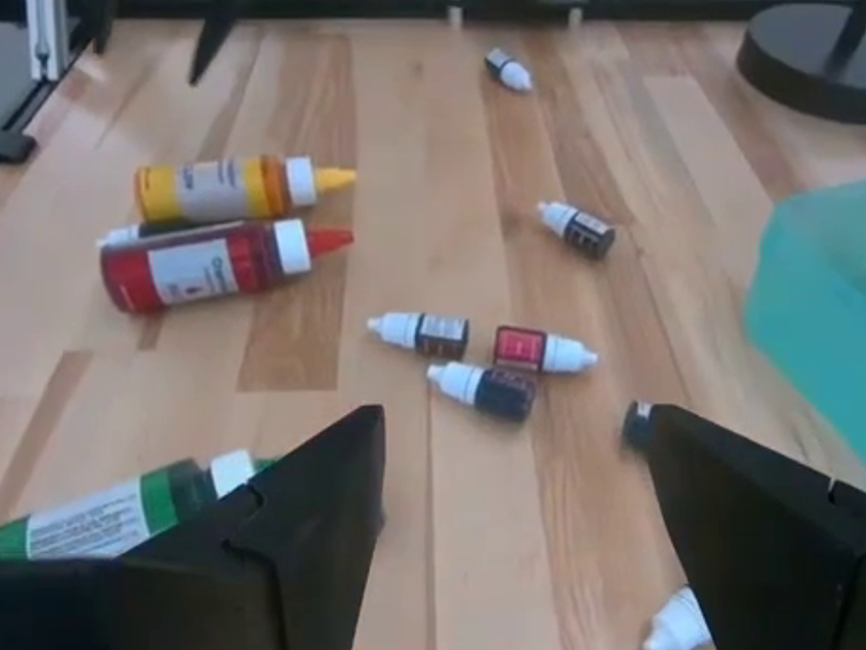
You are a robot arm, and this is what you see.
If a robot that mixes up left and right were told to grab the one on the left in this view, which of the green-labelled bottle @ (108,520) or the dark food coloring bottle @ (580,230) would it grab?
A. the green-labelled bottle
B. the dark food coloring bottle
B. the dark food coloring bottle
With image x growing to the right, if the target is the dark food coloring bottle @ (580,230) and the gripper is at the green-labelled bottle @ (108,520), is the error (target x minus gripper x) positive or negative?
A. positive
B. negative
A. positive
